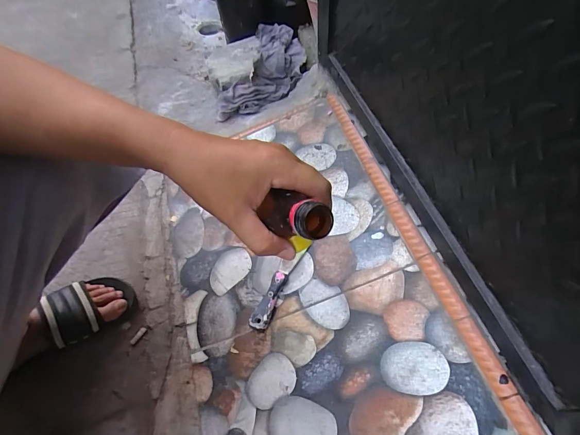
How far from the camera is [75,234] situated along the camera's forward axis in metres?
0.401

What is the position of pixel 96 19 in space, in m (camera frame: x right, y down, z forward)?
(-0.795, -0.811, 1.340)

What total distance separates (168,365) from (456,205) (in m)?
0.503

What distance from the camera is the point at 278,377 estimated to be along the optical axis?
483mm

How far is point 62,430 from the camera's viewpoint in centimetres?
50.6

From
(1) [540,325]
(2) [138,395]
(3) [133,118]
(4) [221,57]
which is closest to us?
(3) [133,118]

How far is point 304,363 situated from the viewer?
0.484 meters

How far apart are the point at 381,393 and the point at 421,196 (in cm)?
28.0

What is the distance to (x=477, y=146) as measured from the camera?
0.346m

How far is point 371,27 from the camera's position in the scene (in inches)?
19.22

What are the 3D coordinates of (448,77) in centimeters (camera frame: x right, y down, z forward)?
(17.2, -15.2, 35.6)

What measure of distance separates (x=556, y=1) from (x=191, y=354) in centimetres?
59.8

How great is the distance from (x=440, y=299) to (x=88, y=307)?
1.887 feet

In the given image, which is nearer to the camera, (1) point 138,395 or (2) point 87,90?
(2) point 87,90

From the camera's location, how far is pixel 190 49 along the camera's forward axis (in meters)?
1.197

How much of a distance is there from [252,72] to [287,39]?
168 mm

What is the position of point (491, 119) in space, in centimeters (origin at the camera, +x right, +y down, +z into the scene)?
(19.4, -9.5, 31.6)

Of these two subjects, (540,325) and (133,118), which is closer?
(133,118)

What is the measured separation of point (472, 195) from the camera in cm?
38.2

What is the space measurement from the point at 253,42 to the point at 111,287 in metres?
0.803

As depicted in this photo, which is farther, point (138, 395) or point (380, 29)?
point (138, 395)

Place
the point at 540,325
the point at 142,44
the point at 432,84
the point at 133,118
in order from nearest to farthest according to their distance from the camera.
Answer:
the point at 133,118 → the point at 540,325 → the point at 432,84 → the point at 142,44

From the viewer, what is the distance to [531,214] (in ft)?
0.967
